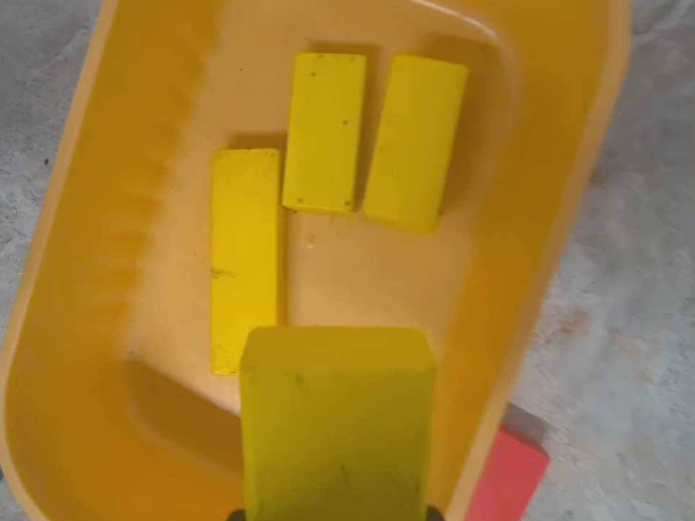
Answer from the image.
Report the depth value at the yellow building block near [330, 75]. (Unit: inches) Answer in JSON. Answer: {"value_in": 7.8}
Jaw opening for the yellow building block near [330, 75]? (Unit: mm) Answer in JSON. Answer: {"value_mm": 30}
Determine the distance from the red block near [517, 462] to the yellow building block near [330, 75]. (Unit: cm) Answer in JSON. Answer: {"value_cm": 16.6}
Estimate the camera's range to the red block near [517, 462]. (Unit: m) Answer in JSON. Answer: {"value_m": 0.197}
